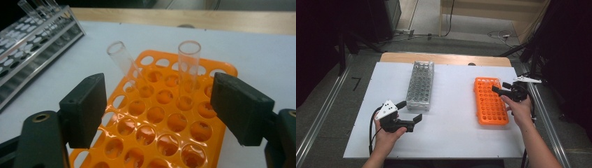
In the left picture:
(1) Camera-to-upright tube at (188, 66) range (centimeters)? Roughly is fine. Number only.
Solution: 11
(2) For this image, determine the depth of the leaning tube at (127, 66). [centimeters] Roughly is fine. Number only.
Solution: 13
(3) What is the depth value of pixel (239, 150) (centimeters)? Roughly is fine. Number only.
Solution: 16
